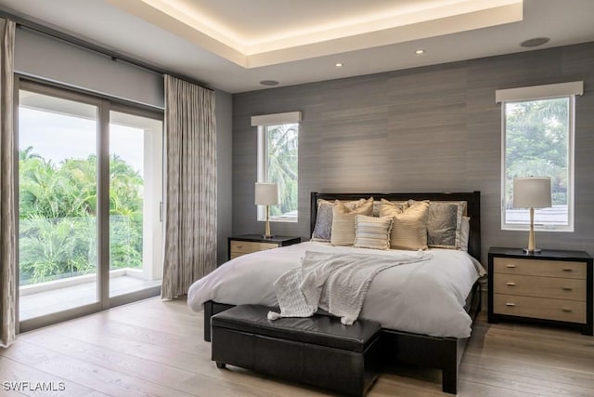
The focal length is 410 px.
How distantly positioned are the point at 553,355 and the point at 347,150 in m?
2.96

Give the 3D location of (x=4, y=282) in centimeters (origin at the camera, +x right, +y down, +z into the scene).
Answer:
(-229, 65, 318)

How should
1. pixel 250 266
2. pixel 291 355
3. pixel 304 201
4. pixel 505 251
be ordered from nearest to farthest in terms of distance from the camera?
pixel 291 355
pixel 250 266
pixel 505 251
pixel 304 201

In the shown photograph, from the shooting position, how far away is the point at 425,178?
4.55 meters

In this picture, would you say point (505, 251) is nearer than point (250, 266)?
No

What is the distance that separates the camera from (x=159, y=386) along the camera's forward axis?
2.54 meters

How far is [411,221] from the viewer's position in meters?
4.01

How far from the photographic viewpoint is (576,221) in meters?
3.92

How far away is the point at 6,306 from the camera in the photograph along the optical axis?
3188 mm

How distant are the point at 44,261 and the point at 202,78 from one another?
269 centimetres

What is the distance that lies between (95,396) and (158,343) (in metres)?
0.86

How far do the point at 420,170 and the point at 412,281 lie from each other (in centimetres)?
220

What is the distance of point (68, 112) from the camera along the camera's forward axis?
12.9ft

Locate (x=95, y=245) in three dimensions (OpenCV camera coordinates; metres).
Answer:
(-2.07, 0.49, 4.18)

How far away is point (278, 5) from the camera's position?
3.70m

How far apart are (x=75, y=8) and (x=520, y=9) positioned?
139 inches

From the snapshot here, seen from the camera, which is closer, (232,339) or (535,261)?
(232,339)

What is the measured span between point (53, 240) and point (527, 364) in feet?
13.5

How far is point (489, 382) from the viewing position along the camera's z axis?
2586mm

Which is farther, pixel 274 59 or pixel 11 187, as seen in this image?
pixel 274 59

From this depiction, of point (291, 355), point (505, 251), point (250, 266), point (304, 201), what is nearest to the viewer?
point (291, 355)

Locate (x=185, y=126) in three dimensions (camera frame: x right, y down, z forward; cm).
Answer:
(-135, -86, 489)

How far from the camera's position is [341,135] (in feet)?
16.6
